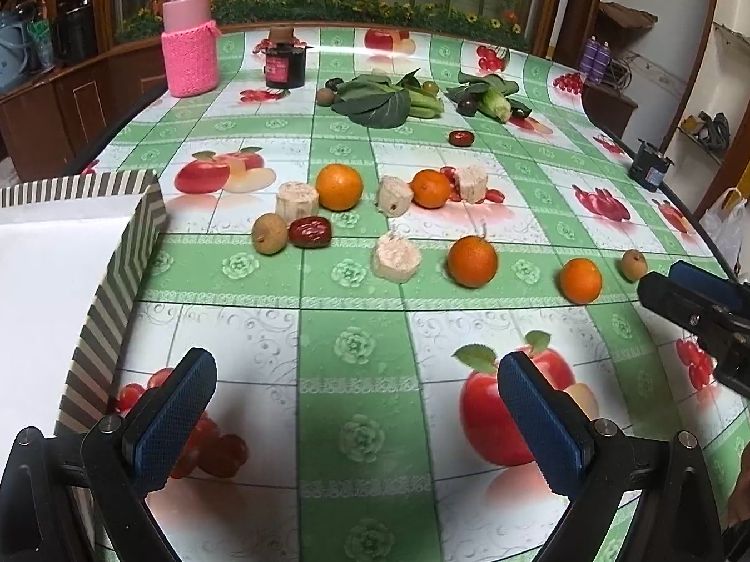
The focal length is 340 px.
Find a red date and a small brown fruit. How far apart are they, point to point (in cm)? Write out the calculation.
Red date: pixel (309, 232), depth ≈ 20.8 cm
Small brown fruit: pixel (269, 233), depth ≈ 20.0 cm
Difference in the image plane ≈ 2.3 cm
Depth difference = 20.8 − 20.0 = 0.8 cm
Total distance = √(difference in the image plane² + depth difference²) = √(2.3² + 0.8²) = 2.4 cm
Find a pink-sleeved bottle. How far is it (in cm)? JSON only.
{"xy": [190, 48], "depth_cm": 35.0}
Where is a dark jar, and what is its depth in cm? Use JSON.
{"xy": [285, 63], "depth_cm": 39.9}
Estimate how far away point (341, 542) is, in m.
0.105
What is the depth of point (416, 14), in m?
1.067
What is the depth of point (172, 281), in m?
0.189
